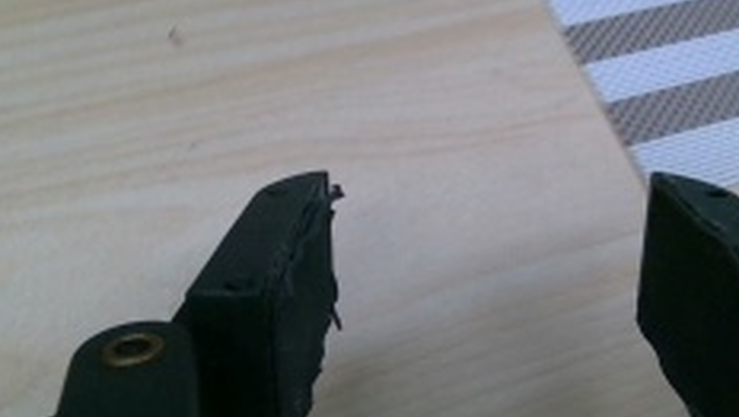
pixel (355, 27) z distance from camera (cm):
15.4
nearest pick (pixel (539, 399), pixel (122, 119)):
pixel (539, 399)
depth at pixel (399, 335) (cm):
12.1
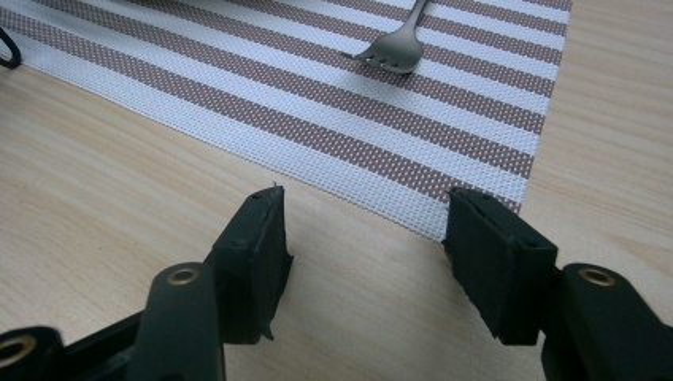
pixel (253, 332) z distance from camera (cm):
6.8
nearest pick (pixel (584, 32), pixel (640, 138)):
pixel (640, 138)
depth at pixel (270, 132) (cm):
13.6
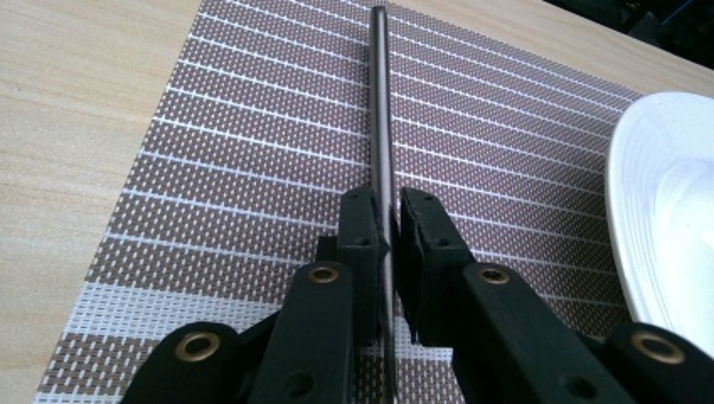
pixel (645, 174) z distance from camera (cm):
12.8
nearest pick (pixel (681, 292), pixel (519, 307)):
pixel (519, 307)
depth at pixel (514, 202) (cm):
14.2
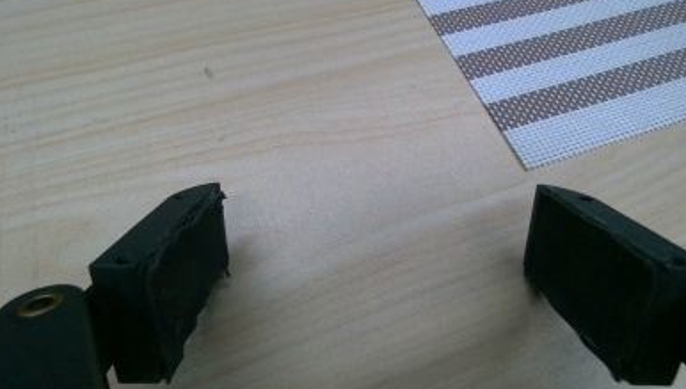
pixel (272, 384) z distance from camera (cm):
8.9
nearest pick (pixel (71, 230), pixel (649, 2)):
pixel (71, 230)
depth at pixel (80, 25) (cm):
14.2
